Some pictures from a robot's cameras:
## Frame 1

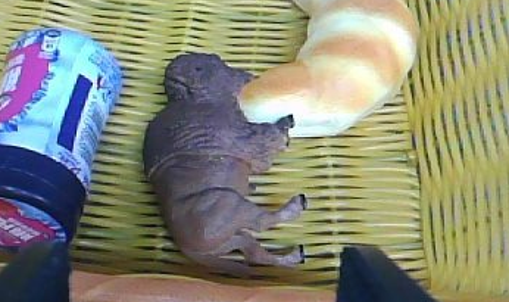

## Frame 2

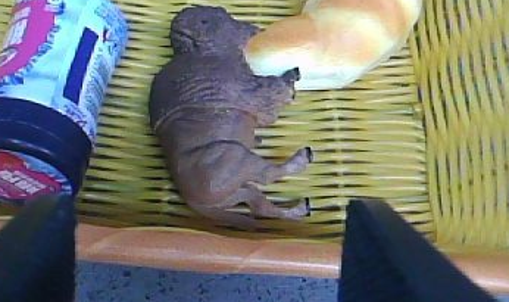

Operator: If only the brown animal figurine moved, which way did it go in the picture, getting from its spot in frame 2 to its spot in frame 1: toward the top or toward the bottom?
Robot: Toward the bottom
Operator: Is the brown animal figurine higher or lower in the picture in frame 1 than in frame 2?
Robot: Lower
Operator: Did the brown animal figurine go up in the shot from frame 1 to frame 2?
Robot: Yes
